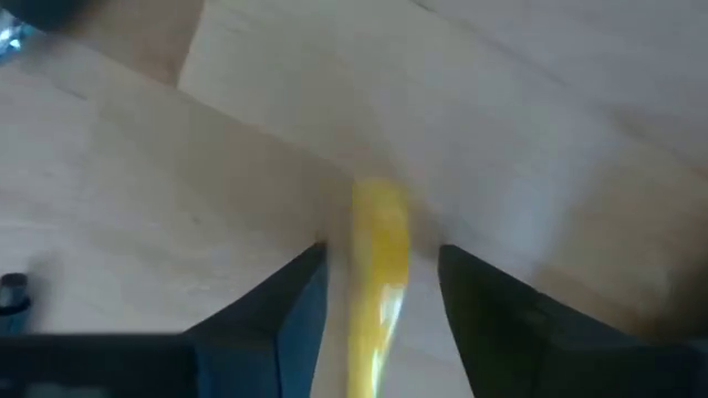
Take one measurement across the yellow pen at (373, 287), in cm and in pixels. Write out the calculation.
True size ≈ 1.6 cm
Edges: (352, 287), (405, 289)
Size in pixels = √((405 − 352)² + (289 − 287)²) = 53 px
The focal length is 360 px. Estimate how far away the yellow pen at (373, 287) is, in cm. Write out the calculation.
Distance from the camera = focal length × true size / size in pixels = 360 × 1.6 / 53 = 10.9 cm
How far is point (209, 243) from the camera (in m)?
0.10
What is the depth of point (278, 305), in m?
0.06
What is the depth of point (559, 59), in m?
0.09
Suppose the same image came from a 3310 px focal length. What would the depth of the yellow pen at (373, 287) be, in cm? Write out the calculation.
Distance from the camera = focal length × true size / size in pixels = 3310 × 1.6 / 53 = 99.9 cm
